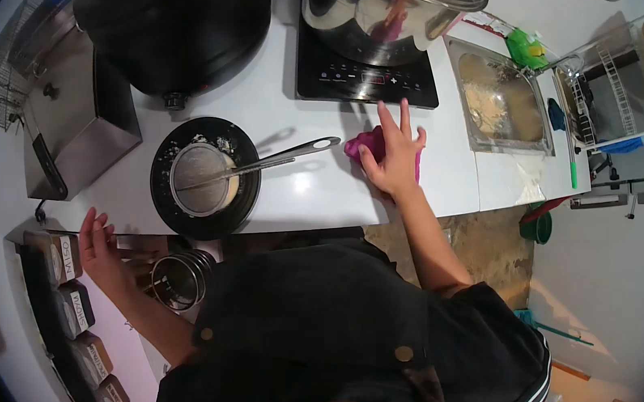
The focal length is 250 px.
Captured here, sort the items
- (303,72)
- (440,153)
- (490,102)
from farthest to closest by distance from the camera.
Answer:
(490,102) > (440,153) > (303,72)

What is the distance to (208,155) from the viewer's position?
15.20 inches

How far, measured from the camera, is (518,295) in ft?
4.613

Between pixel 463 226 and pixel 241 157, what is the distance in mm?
1459

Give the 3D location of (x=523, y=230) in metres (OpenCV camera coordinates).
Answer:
(1.503, 0.248, 1.401)

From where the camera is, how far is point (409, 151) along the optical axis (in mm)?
361

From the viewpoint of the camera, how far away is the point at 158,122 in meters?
0.414

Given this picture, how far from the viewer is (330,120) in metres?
0.455

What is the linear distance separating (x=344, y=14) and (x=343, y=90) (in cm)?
14.1

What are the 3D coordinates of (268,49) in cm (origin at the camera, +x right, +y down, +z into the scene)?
(-11.6, -31.6, 44.0)

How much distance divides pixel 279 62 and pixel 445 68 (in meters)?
0.401

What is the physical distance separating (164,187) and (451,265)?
0.489m

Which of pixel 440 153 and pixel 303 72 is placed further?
pixel 440 153

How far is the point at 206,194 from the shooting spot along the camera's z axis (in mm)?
394

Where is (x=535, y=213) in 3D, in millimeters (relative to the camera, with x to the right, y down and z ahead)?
(1471, 114, 1244)

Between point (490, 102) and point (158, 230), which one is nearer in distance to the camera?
point (158, 230)

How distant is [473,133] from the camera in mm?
511

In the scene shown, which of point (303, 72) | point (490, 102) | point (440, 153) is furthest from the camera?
point (490, 102)

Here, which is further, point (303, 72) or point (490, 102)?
point (490, 102)

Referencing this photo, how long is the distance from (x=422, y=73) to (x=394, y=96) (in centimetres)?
9.2

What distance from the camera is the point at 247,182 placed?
15.34 inches

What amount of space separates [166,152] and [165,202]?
85 millimetres

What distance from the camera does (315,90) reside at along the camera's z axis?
1.301 ft
